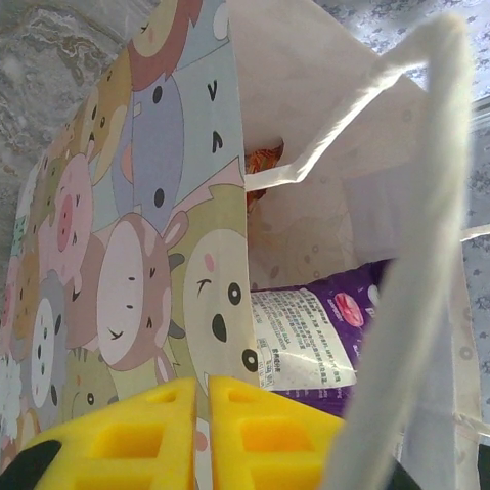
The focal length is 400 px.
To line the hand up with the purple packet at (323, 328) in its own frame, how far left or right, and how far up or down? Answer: Right by 51 millimeters; down by 29 millimeters
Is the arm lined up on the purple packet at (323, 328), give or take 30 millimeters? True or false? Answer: False
